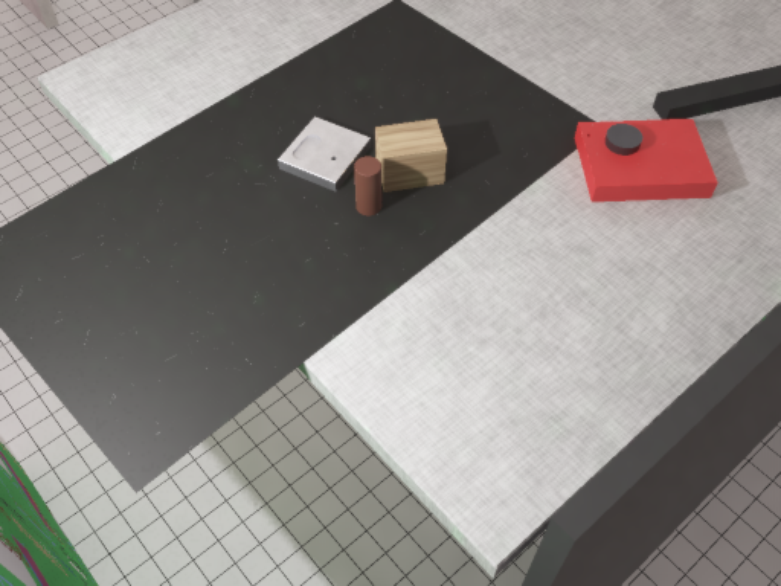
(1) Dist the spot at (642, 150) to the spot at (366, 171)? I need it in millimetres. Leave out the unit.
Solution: 332
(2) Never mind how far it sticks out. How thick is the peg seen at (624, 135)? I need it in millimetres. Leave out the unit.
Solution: 42
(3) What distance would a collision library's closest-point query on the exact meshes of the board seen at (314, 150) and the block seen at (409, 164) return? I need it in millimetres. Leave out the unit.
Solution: 17
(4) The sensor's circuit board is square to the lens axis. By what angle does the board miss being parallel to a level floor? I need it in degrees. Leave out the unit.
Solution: 36
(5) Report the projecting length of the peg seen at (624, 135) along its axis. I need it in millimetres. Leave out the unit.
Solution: 12
